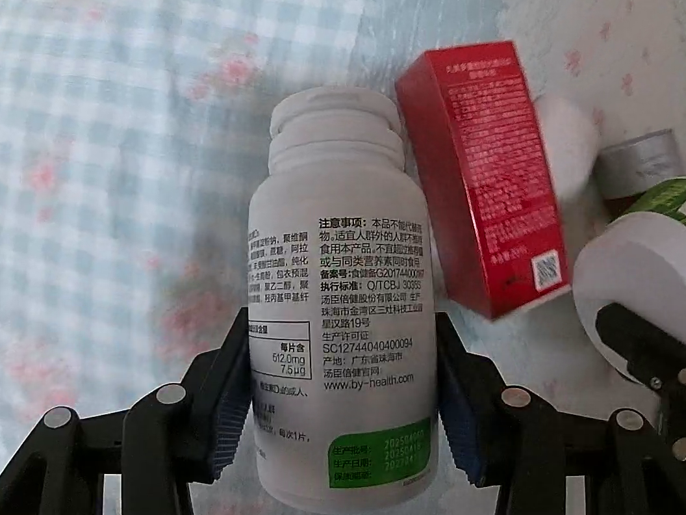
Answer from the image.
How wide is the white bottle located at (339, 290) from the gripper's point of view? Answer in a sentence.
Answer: Measured across, the white bottle located at (339, 290) comes to 49 mm.
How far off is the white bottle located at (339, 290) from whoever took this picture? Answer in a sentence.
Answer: The white bottle located at (339, 290) has a depth from the camera of 91 mm.
